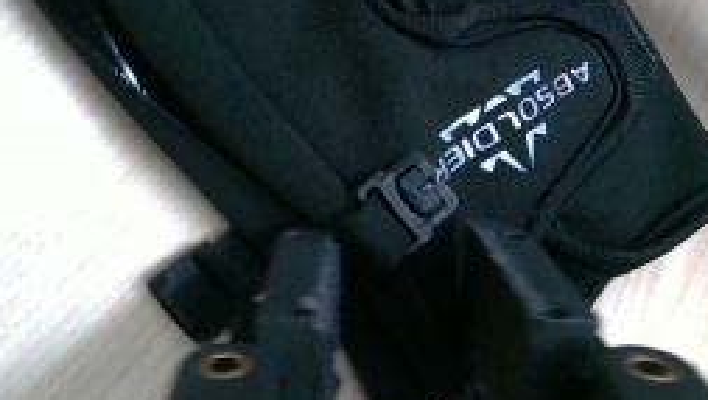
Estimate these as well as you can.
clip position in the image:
(404, 197)
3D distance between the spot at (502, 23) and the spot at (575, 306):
0.08 m
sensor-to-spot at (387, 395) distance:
0.10 m
